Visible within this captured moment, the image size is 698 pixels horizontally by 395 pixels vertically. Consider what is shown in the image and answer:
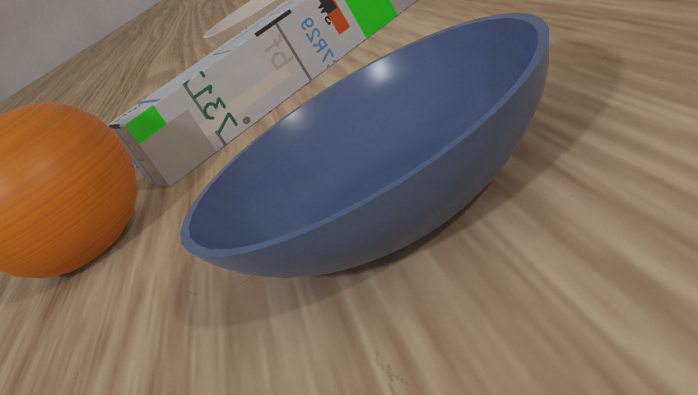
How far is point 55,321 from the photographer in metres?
0.32

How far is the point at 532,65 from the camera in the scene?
0.19m

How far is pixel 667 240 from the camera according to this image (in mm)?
153

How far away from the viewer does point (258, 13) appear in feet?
2.05

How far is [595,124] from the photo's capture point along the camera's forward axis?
21.2 cm

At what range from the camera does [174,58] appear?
0.98 m

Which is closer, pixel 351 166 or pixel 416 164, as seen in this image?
pixel 416 164

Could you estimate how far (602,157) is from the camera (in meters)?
0.20

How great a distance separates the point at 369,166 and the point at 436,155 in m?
0.09

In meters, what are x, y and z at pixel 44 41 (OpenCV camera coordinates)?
(-1.355, -0.695, 3.505)

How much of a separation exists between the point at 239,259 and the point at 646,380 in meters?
0.10

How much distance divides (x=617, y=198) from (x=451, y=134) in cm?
8.2

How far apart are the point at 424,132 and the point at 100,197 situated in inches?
6.21

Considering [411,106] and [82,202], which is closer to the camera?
[411,106]

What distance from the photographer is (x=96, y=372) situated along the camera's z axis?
25.2cm

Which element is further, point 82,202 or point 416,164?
point 82,202

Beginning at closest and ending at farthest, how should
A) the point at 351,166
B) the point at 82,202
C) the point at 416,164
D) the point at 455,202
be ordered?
1. the point at 455,202
2. the point at 416,164
3. the point at 351,166
4. the point at 82,202

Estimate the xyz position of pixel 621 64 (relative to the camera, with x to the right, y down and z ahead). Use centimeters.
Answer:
(8.2, -4.0, 23.6)

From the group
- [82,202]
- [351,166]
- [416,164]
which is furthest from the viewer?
[82,202]

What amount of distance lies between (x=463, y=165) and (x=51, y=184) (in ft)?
0.70

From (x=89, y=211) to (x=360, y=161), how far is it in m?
0.14

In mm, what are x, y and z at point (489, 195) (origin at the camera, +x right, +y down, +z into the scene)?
(37, -1, 210)

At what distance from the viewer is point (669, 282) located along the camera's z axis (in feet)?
0.47
